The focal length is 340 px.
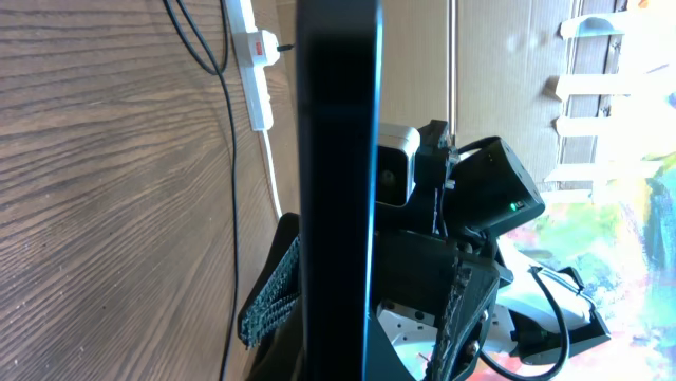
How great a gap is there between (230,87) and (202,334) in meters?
0.322

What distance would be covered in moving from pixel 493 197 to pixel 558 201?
3.184 feet

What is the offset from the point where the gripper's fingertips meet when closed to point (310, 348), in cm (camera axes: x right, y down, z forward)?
(-0.4, -0.6, -3.5)

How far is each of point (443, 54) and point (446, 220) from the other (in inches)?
29.30

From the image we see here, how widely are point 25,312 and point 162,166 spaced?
15.4 centimetres

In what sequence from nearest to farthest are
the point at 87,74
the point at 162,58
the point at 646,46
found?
1. the point at 87,74
2. the point at 162,58
3. the point at 646,46

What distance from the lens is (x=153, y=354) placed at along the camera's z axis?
26.3 centimetres

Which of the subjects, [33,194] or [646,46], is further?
[646,46]

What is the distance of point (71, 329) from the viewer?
0.194 metres

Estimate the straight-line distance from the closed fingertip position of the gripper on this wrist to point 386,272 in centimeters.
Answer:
11.9

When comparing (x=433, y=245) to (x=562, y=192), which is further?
(x=562, y=192)

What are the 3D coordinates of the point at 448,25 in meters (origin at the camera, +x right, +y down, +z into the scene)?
(0.274, -0.412, 0.852)

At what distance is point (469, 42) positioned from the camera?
866 millimetres

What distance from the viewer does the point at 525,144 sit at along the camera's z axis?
38.06 inches

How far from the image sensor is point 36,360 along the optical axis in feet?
0.568

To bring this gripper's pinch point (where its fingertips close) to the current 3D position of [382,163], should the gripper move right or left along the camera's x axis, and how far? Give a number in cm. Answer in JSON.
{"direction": "right", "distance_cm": 2.5}

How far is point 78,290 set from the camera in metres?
0.201

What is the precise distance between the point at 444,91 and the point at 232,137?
0.645 m

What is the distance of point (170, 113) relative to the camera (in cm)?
31.9

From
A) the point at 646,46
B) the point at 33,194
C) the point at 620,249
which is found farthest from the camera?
the point at 620,249

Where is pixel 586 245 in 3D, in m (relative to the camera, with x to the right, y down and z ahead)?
(0.797, 0.173, 1.093)

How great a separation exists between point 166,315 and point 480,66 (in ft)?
2.945

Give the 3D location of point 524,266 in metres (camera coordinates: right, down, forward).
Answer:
(0.196, 0.079, 0.360)

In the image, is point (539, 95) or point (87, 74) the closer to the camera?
point (87, 74)

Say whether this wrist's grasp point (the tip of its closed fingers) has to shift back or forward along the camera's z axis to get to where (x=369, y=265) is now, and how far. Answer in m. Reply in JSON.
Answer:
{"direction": "back", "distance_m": 0.040}

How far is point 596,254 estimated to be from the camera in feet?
3.626

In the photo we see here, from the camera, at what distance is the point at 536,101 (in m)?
0.920
